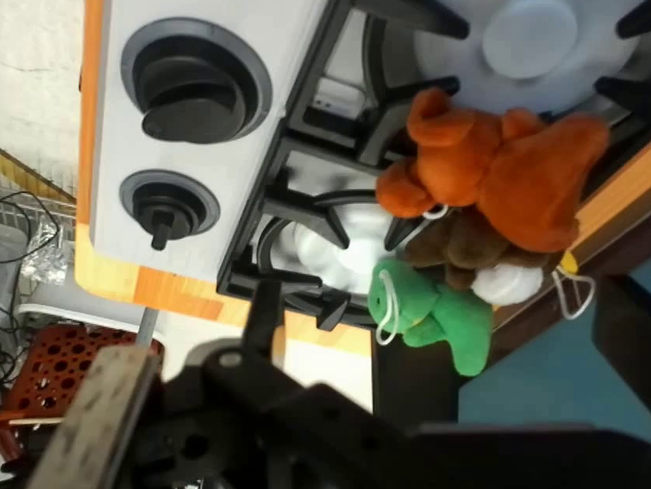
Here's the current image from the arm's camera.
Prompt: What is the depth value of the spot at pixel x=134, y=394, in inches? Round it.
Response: Somewhere near 4 in.

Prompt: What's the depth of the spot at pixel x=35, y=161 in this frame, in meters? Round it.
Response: The camera is 1.13 m from the spot at pixel x=35, y=161.

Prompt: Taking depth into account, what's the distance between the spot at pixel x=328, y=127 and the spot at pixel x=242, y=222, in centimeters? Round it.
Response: Best guess: 8 cm.

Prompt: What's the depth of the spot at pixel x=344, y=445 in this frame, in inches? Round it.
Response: Roughly 3 in from the viewpoint.

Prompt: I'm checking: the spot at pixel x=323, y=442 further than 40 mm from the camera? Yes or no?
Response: yes

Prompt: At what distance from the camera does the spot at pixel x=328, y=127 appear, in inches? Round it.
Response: 9 in from the camera.

